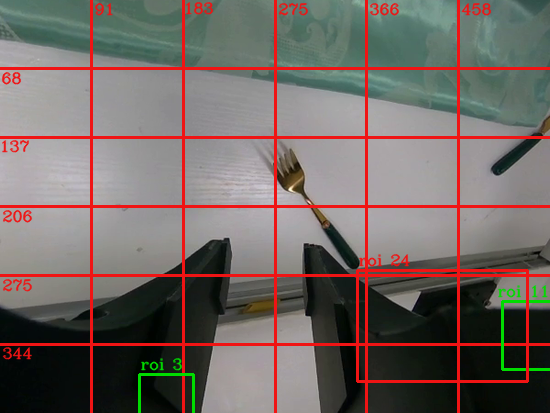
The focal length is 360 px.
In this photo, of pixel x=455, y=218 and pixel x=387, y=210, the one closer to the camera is pixel x=387, y=210.
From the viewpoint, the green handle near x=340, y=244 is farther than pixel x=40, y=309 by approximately 0.109m.
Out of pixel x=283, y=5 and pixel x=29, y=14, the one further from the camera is pixel x=283, y=5.
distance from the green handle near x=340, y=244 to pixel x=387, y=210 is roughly 0.069m
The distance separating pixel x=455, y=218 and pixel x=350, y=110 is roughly 0.251m.
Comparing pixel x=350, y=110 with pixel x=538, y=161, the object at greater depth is pixel x=538, y=161.
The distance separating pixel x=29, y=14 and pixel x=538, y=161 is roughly 0.586m.
